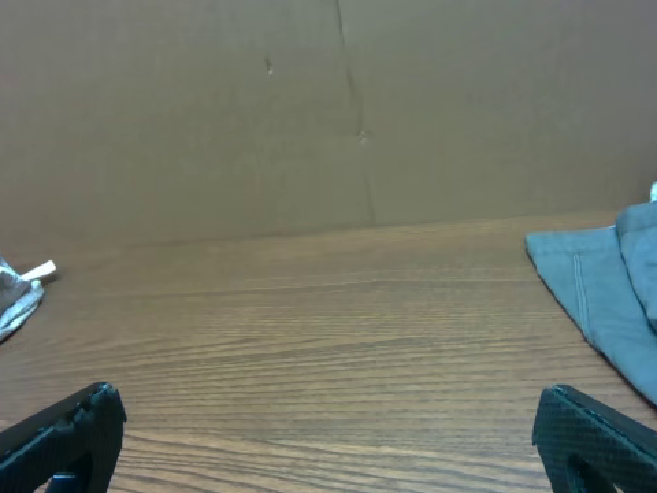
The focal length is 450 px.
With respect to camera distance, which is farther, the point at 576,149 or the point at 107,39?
the point at 107,39

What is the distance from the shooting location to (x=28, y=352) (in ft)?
1.671

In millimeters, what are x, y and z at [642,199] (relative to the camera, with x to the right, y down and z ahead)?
(397, -60, 555)

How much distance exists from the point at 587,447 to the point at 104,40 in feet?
2.283

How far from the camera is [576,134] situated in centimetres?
53.5

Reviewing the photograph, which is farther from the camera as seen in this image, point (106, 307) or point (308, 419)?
point (106, 307)

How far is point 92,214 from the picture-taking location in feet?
2.443

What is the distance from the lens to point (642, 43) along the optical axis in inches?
18.80

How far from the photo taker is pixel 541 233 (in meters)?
0.507

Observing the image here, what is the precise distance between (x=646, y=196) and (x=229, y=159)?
1.820ft

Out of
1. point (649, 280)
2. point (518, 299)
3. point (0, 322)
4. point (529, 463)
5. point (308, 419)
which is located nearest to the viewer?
point (529, 463)

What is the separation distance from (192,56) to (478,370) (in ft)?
1.679

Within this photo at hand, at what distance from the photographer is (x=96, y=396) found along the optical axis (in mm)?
85

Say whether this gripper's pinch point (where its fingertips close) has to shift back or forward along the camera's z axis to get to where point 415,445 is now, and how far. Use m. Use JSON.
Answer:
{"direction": "forward", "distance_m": 0.210}

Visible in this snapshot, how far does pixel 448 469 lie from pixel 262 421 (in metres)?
0.146

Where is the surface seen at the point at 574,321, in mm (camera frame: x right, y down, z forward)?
(215, 65, 387)

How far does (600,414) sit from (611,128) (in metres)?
0.560

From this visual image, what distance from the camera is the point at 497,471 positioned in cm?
27.6

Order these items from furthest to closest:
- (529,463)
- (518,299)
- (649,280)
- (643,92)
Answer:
(643,92)
(518,299)
(649,280)
(529,463)

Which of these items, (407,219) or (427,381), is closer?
(427,381)

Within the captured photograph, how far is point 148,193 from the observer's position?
700 mm

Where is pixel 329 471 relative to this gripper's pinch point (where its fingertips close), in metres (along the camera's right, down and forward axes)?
(0.001, 0.118, 0.204)

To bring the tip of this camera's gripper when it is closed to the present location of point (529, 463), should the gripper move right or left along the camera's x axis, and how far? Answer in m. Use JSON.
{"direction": "right", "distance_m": 0.127}

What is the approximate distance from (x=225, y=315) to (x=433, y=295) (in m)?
0.232

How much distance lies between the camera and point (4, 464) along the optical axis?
6.2 cm

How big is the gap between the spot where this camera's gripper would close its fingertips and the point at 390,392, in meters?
0.275

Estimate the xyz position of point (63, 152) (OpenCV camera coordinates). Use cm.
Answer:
(-41.7, -14.8, 69.5)
